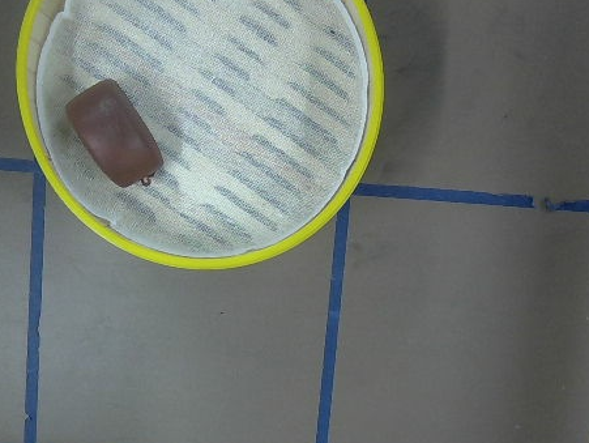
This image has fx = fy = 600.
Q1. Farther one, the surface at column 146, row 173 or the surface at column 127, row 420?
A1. The surface at column 127, row 420

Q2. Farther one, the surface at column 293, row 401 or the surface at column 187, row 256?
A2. The surface at column 293, row 401

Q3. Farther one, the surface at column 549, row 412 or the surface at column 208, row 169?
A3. The surface at column 549, row 412

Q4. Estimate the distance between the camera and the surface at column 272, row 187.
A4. About 15.7in

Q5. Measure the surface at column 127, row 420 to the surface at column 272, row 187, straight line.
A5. About 9.7in

